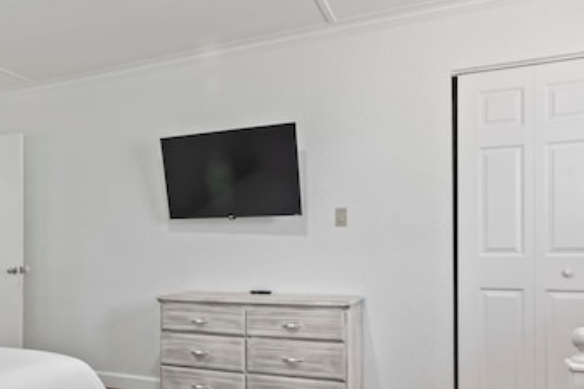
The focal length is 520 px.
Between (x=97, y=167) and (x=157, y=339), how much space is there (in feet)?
4.83

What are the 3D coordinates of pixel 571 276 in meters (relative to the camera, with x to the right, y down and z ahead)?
(1.51, 0.46, 3.04)

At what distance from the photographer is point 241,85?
380 centimetres

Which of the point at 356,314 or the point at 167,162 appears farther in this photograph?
the point at 167,162

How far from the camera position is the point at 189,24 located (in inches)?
136

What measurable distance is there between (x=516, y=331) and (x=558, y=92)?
1.34 meters

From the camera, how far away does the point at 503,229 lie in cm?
319

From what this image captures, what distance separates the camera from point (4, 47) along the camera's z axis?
3.61m

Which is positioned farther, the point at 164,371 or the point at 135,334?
the point at 135,334

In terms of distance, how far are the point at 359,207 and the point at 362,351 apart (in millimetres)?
916

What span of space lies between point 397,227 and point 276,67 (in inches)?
54.1

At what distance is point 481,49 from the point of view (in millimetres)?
3328

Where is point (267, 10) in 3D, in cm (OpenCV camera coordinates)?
(-16, -110, 332)

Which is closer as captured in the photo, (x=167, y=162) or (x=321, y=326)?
(x=321, y=326)

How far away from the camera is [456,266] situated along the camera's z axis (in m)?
3.24

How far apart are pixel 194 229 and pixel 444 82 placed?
1913mm

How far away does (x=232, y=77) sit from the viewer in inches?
151

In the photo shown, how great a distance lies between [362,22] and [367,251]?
144 cm

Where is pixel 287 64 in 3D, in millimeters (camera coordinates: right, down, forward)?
(-47, -871, 3702)

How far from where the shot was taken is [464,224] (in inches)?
128

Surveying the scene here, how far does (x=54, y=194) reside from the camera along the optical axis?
13.9 ft
